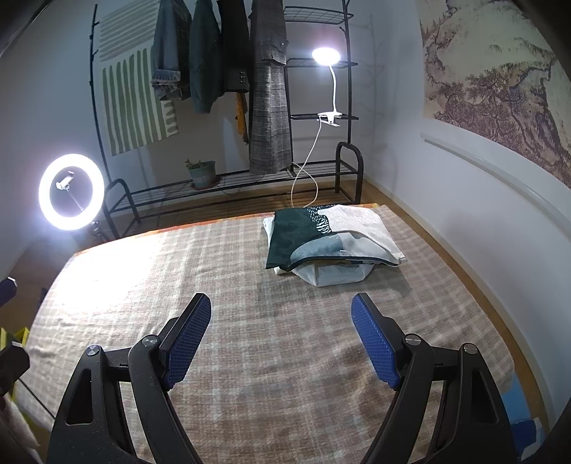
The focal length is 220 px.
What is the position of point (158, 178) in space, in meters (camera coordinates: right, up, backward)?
(-0.936, 0.450, -1.442)

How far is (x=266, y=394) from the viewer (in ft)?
0.810

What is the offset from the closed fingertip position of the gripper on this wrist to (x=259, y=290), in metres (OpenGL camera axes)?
(-0.041, -0.064, -0.281)

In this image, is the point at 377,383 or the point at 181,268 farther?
the point at 181,268

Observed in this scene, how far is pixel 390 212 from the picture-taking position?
0.632 m

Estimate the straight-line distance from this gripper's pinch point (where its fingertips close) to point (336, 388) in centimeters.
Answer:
22.2

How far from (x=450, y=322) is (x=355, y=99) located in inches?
61.71

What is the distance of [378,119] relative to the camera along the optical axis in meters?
1.327

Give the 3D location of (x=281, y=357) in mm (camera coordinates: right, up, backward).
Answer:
(2, -180, -295)

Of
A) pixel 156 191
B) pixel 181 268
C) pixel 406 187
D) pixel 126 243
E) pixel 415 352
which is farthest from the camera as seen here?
pixel 156 191

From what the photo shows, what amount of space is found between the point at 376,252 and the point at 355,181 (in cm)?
133.7

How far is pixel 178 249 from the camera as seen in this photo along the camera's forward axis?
533 millimetres

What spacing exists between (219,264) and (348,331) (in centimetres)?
30.6

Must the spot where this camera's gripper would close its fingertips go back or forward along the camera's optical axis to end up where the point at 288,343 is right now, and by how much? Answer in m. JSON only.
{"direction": "forward", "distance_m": 0.185}

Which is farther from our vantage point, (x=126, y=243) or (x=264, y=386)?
(x=126, y=243)

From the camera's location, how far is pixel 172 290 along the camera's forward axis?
418 mm

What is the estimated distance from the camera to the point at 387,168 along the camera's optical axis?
54.53 inches

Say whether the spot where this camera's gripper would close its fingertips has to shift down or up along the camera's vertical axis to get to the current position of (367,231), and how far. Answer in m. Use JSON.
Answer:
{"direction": "up", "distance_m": 0.052}

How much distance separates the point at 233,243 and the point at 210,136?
115.1 centimetres

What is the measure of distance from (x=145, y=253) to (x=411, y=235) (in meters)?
0.741

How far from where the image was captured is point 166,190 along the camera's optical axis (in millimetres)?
1210

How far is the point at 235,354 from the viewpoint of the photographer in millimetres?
302

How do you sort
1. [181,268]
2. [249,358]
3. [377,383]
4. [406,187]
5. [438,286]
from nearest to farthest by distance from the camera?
1. [377,383]
2. [249,358]
3. [438,286]
4. [181,268]
5. [406,187]

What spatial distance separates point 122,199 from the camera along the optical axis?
1131 millimetres

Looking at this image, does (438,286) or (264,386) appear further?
(438,286)

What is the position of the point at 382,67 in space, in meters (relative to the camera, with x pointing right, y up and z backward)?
(0.699, 1.164, -1.037)

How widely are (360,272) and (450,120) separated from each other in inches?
36.48
